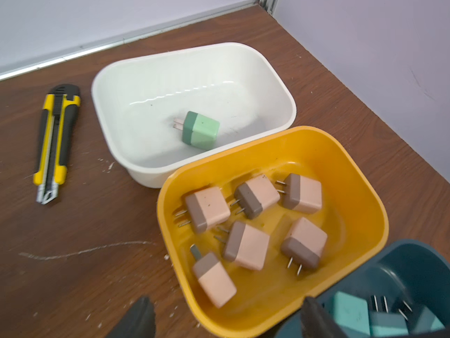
Query: Which is closer to the manipulator's fingertips, the white bin @ (219, 81) or the teal bin @ (408, 273)?
Result: The teal bin sits closer.
Query: Determine whether the yellow bin @ (303, 151) is within 15cm of the end-effector fingertips.
Result: No
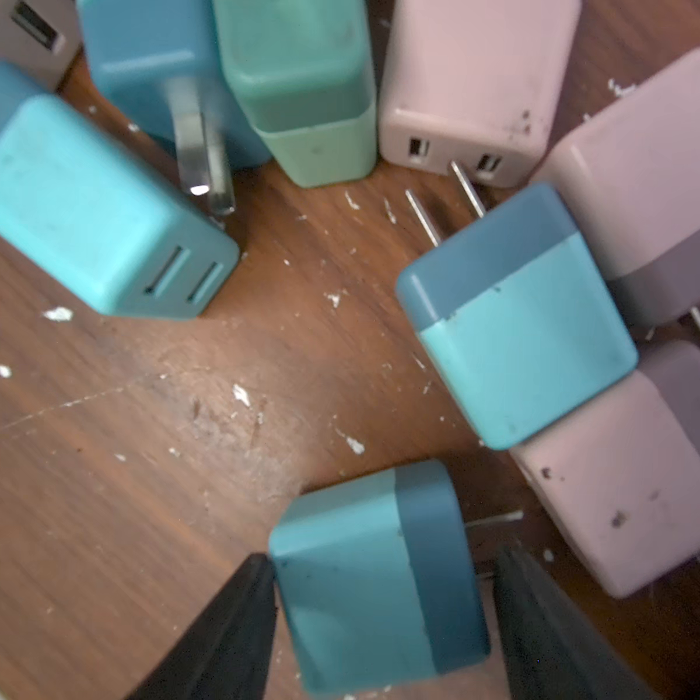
Query: Which is closer to the manipulator's fingertips, the stored teal-blue plug @ (37, 173) or the blue box @ (368, 543)?
Result: The blue box sits closer.
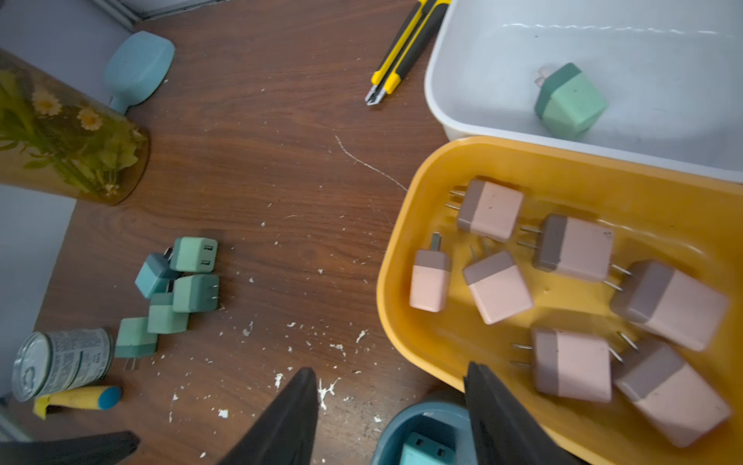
Query: Which is closer to the manipulator's fingertips, the yellow bin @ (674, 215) or the teal box @ (194, 289)?
Result: The yellow bin sits closer.
